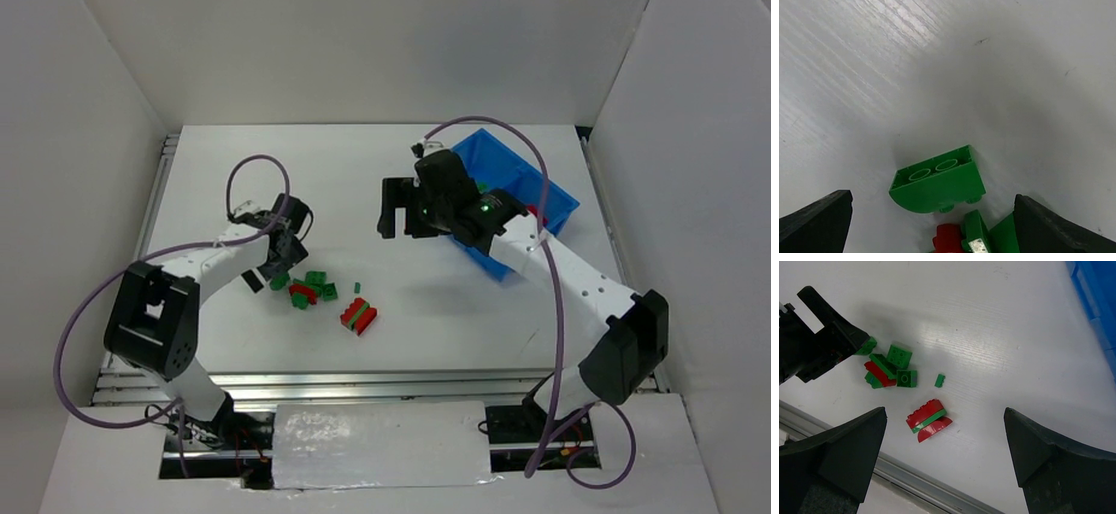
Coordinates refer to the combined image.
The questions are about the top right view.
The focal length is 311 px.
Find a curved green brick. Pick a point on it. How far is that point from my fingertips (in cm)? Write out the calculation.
Where the fingertips would meet: at (930, 200), depth ≈ 14.9 cm
Curved green brick: at (937, 180), depth ≈ 15.8 cm
Ahead = object depth − fingertip depth = 15.8 − 14.9 = 0.9 cm
Right of the fingertips ≈ 0.3 cm
Down from the fingertips ≈ -0.9 cm
Straight-line distance = √(ahead² + right² + down²) = √(0.9² + 0.3² + (-0.9)²) = 1.3 cm
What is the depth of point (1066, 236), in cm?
9.1
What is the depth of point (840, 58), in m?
0.168
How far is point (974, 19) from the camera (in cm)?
16.1
